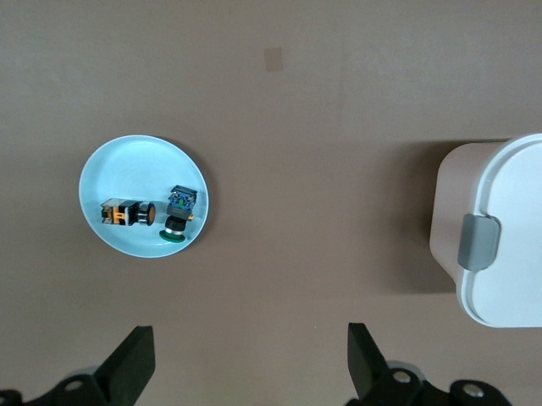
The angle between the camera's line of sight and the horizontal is 74°.
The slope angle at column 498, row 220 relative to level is 4°.
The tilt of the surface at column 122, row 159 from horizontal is 4°.
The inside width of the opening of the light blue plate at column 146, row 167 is 17.5 centimetres.
